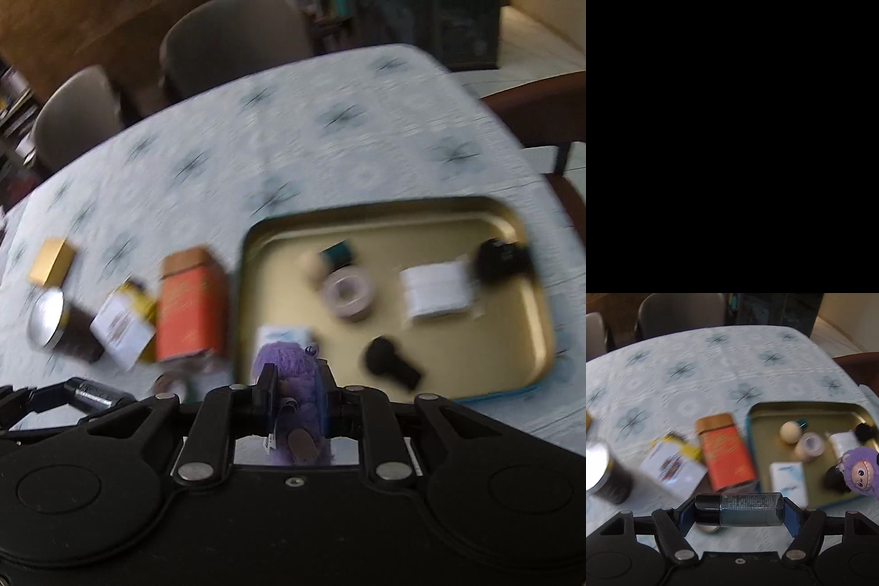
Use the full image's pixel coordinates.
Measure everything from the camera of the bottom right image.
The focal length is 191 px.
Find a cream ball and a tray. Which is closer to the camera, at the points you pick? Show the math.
Cream ball: pixel (790, 432), depth ≈ 33.5 cm
Tray: pixel (800, 405), depth ≈ 37.5 cm
Compare the depths: 33.5 < 37.5
Answer: cream ball
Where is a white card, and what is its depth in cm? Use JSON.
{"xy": [844, 441], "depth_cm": 34.5}
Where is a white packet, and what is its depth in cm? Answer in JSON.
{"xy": [790, 486], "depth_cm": 28.7}
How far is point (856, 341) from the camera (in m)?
2.17
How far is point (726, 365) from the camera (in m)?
0.46
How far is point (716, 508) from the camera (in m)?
0.13
